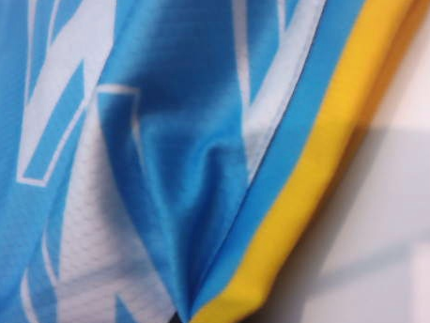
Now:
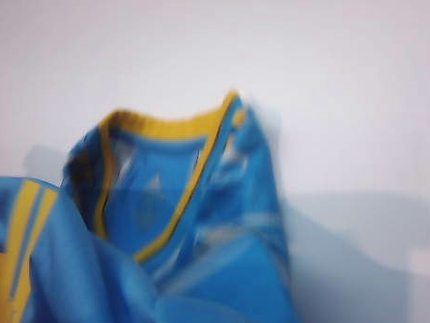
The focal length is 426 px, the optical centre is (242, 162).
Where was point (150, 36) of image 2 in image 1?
out of view
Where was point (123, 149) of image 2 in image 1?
out of view
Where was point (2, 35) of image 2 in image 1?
out of view
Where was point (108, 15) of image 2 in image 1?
out of view
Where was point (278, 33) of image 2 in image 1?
out of view
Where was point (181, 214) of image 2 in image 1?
out of view
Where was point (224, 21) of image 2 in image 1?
out of view
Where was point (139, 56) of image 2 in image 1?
out of view
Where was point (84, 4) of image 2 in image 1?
out of view
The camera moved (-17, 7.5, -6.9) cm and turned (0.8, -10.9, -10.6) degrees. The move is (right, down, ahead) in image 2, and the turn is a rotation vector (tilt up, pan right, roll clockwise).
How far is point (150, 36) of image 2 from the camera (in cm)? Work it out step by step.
Same point in image 1: out of view, so can't triangulate
Depth by eye ≈ 39.8 cm
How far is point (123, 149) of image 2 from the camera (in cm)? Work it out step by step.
Same point in image 1: out of view, so can't triangulate
Depth by eye ≈ 35.9 cm
